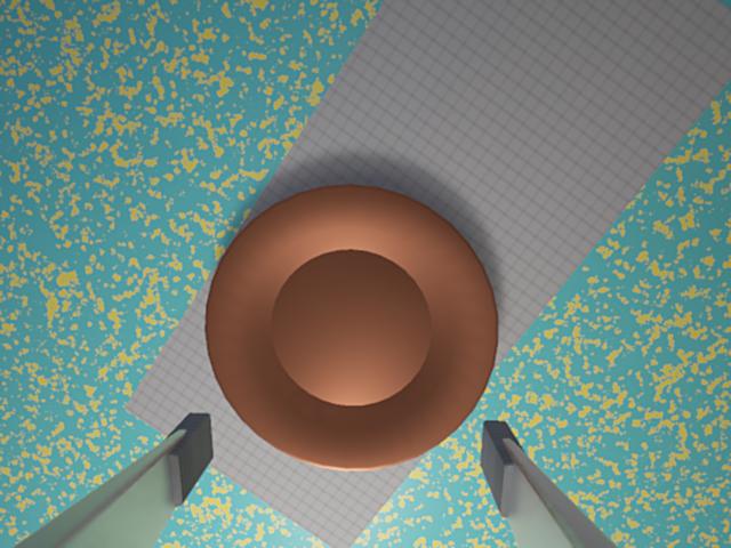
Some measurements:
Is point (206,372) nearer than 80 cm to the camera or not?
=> yep
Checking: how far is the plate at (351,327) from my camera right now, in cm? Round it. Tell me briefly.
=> It's 32 cm away.
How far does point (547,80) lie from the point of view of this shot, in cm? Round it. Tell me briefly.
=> Somewhere near 29 cm.
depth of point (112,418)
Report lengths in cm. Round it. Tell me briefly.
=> It's about 35 cm away.
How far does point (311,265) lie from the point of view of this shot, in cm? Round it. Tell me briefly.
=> Somewhere near 31 cm.
